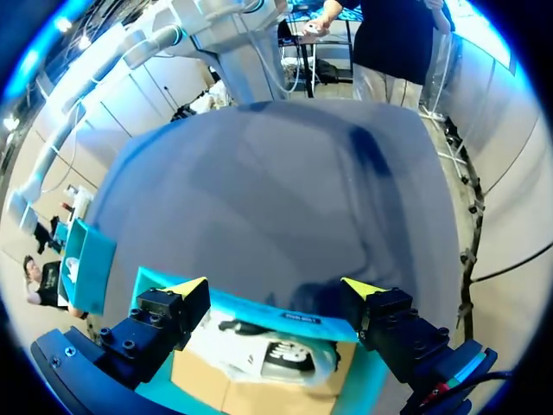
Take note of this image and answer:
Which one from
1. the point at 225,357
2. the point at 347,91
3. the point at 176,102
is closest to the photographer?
the point at 225,357

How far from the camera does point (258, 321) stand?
0.558 feet

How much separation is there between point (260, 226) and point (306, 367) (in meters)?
0.282

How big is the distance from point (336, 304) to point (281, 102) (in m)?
0.638

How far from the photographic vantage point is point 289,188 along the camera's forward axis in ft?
1.327

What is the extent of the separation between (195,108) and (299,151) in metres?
2.511

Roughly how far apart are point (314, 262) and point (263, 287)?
0.106m

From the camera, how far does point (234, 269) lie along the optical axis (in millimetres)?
349

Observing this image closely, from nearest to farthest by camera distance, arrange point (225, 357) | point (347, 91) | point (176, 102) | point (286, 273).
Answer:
1. point (225, 357)
2. point (286, 273)
3. point (347, 91)
4. point (176, 102)

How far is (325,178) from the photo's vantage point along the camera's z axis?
0.394 m

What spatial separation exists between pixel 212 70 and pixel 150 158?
241.8 centimetres

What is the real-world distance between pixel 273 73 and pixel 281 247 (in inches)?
36.96

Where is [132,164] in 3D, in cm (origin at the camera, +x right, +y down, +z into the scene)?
(-72.2, -23.9, 69.8)

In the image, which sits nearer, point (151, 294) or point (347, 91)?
point (151, 294)

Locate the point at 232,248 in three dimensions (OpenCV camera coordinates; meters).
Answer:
(-0.088, 0.077, 0.371)

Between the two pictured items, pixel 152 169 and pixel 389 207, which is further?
pixel 152 169

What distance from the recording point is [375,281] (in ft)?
0.905

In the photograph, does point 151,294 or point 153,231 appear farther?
point 153,231

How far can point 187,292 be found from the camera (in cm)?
8.2

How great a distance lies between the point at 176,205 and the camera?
0.470 metres

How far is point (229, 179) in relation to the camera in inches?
18.08

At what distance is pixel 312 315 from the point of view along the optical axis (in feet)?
0.886

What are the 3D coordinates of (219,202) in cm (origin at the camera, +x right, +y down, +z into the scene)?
(-13.4, -2.2, 43.3)
